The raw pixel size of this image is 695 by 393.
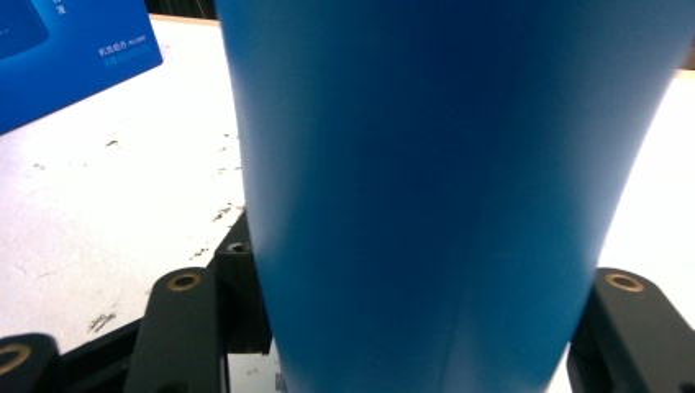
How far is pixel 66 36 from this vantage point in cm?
26.7

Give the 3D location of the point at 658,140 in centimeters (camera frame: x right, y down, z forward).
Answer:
(19.5, -3.5, 22.1)

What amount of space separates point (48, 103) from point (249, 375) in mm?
279

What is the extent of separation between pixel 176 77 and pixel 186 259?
0.226 meters

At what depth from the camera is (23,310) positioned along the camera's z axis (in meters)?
0.140

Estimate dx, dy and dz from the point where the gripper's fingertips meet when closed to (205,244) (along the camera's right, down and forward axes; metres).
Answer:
(-0.074, 0.016, 0.051)

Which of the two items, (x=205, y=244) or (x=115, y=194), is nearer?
(x=205, y=244)

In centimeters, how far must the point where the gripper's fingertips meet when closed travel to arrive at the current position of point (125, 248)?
12.4

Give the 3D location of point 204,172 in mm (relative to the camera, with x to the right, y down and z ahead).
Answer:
(-83, -13, 206)

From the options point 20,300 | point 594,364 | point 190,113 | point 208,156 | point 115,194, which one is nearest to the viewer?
point 594,364

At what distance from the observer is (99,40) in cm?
28.8

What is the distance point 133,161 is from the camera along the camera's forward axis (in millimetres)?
218

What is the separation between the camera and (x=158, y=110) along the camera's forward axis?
269mm

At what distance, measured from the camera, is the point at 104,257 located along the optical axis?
6.27 inches

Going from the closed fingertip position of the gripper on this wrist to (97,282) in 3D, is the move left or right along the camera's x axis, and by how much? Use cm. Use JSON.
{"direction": "left", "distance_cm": 11.4}

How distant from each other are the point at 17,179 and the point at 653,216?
13.52 inches

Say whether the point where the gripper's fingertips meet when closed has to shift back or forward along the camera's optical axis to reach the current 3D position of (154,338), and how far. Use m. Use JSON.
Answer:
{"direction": "back", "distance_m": 0.055}

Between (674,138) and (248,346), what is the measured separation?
276 mm

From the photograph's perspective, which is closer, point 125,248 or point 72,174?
point 125,248

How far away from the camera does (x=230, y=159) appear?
21.6 cm

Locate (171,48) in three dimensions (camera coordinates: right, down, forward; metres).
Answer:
(-0.190, -0.160, 0.384)

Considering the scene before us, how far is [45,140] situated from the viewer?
242 millimetres

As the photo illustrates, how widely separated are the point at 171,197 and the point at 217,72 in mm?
177

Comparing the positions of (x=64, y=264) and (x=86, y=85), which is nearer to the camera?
(x=64, y=264)

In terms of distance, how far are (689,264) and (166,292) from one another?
0.641 feet

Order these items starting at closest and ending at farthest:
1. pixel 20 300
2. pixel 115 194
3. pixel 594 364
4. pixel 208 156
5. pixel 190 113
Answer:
pixel 594 364
pixel 20 300
pixel 115 194
pixel 208 156
pixel 190 113

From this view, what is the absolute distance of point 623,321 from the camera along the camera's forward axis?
0.198 feet
